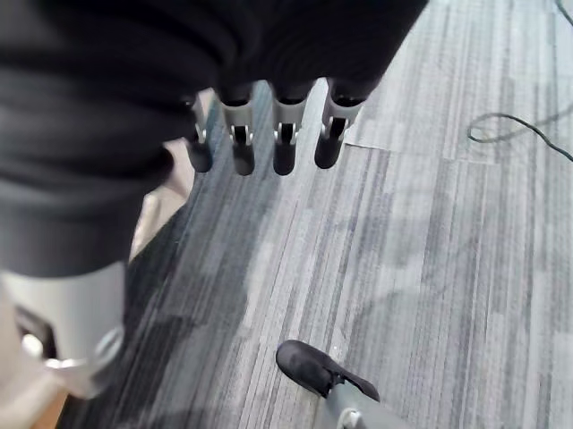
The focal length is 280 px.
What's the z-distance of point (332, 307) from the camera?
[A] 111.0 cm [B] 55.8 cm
B

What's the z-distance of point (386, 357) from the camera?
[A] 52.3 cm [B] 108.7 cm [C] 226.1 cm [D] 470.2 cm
A

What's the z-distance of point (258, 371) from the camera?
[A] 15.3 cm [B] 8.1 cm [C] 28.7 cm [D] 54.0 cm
D

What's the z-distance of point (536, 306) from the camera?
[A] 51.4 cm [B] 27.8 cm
A

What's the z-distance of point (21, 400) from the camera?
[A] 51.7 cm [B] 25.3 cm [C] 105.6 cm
B

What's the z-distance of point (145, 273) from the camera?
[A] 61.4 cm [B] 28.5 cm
A

